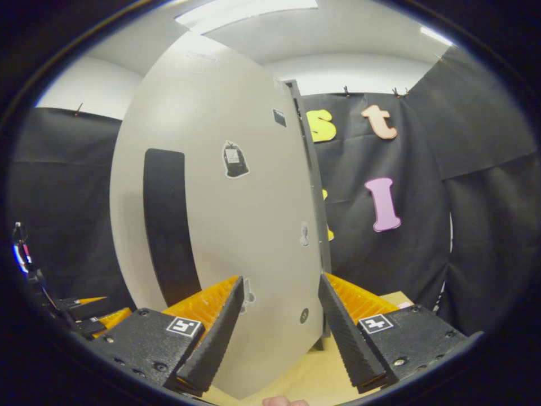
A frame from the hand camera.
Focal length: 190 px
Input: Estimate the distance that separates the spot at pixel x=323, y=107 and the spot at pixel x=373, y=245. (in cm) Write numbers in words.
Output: Ninety-nine centimetres.
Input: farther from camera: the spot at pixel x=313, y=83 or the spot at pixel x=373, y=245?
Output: The spot at pixel x=313, y=83.
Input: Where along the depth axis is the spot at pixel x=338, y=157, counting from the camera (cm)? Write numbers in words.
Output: Ninety-three centimetres.
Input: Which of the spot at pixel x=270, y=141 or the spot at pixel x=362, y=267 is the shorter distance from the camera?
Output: The spot at pixel x=270, y=141.
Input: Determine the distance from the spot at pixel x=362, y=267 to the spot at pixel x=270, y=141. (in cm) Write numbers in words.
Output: Eighty-eight centimetres.
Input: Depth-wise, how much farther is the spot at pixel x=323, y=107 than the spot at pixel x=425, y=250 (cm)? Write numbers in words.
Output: Twenty-eight centimetres.
